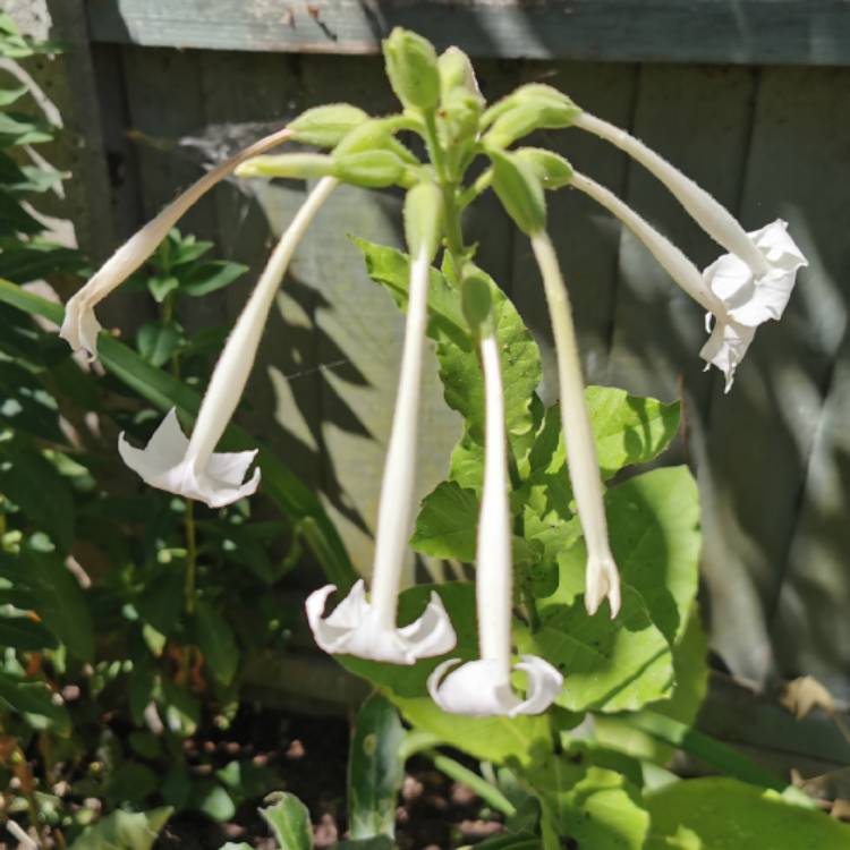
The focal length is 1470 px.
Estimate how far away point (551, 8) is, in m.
0.46
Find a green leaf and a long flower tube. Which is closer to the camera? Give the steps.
Green leaf: pixel (464, 346), depth ≈ 32.7 cm
Long flower tube: pixel (394, 500), depth ≈ 27.6 cm
Compare the depths: 27.6 < 32.7
Closer: long flower tube
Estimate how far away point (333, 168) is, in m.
0.29
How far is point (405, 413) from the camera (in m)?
0.27
